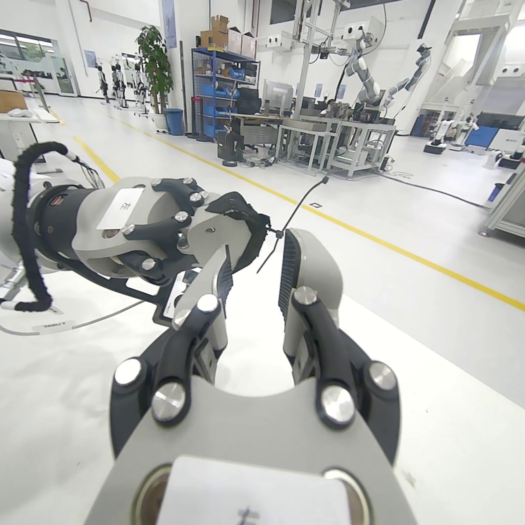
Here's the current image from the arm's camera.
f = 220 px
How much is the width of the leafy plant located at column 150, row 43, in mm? Somewhere near 504 mm.
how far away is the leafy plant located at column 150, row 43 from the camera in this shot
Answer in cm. That's 417.3 cm.
